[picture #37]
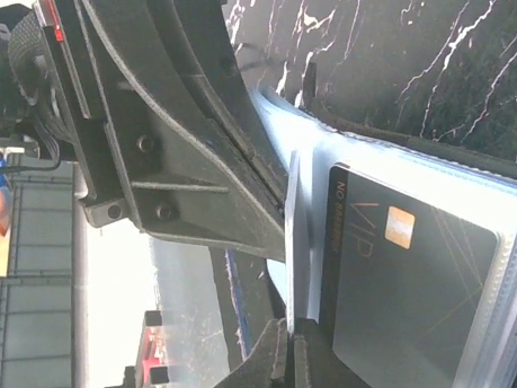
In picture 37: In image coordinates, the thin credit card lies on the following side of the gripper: right.
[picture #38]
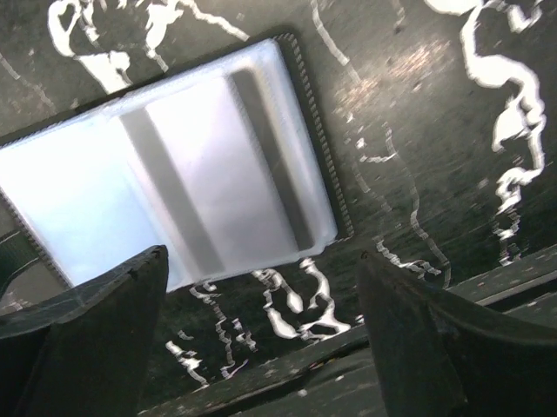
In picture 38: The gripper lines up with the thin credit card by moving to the left.
